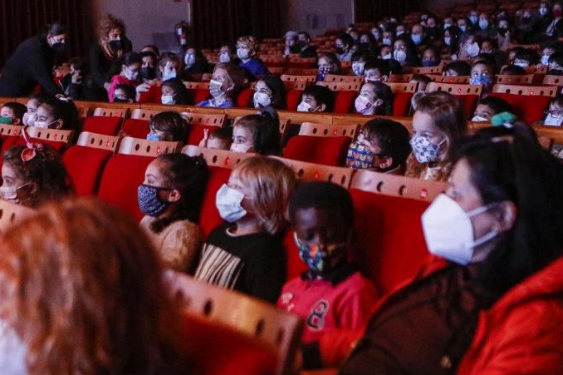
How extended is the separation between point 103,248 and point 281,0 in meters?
17.3

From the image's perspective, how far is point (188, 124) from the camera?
190 inches

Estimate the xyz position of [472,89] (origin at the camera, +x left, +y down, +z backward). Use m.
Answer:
(-1.08, -0.56, -6.07)

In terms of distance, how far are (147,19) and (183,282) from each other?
14.9m

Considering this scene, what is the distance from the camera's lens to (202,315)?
1.66 meters

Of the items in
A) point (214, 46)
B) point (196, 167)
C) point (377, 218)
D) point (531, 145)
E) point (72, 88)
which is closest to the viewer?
point (531, 145)

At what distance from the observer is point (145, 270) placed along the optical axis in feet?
4.49

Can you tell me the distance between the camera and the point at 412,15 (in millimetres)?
17697

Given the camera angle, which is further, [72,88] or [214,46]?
[214,46]

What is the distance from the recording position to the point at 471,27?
14303 millimetres

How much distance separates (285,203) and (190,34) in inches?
559

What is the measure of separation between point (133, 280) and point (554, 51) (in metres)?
7.34

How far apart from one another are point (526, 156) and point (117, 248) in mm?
797

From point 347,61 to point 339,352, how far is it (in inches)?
319

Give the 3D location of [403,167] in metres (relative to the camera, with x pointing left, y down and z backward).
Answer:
(-0.42, -0.07, -3.70)

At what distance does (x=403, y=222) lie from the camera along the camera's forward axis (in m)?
2.51

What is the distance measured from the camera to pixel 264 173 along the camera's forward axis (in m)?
2.73

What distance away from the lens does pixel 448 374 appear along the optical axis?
1872 millimetres

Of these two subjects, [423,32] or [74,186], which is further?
[423,32]

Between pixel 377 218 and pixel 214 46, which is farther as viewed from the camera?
pixel 214 46

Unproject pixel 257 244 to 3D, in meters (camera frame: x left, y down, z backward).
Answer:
(0.06, 0.14, -2.73)

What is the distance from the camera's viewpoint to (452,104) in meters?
3.51

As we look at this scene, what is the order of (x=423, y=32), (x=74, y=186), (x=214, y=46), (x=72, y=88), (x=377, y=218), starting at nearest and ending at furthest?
(x=377, y=218) < (x=74, y=186) < (x=72, y=88) < (x=423, y=32) < (x=214, y=46)
